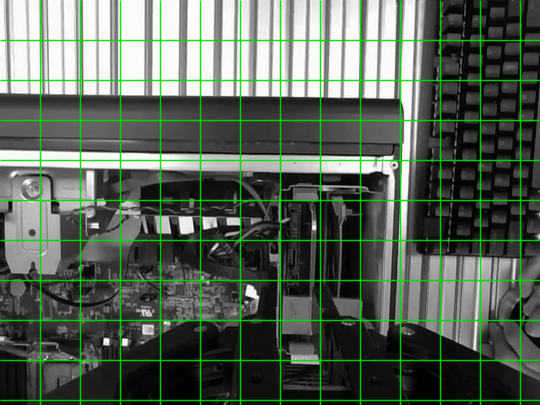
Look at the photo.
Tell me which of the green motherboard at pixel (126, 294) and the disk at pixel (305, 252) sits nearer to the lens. disk
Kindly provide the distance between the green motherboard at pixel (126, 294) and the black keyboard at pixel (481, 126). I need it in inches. 16.6
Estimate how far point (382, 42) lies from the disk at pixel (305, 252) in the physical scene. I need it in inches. 11.3
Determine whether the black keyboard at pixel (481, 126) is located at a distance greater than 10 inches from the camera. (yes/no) yes
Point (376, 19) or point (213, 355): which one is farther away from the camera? point (376, 19)
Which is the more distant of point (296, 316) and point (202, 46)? point (202, 46)
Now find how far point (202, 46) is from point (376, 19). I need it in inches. 8.0
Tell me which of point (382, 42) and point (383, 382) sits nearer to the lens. point (383, 382)
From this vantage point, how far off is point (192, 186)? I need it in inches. 10.9
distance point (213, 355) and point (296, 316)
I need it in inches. 5.5
